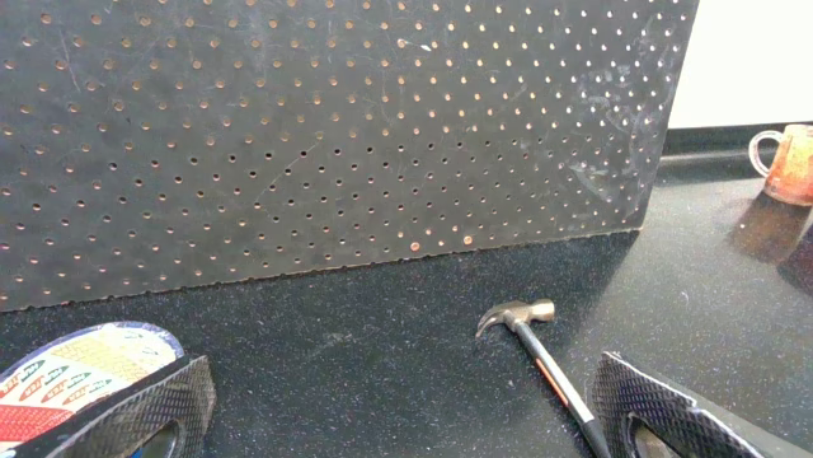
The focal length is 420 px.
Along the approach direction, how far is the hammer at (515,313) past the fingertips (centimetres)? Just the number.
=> 17.2
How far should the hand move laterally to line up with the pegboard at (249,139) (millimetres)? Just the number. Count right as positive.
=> -115
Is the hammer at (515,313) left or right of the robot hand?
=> right
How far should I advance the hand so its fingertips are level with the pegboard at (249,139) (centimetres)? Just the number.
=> 21.8
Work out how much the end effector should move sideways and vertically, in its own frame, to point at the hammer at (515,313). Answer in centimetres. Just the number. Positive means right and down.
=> (7.9, 12.5)
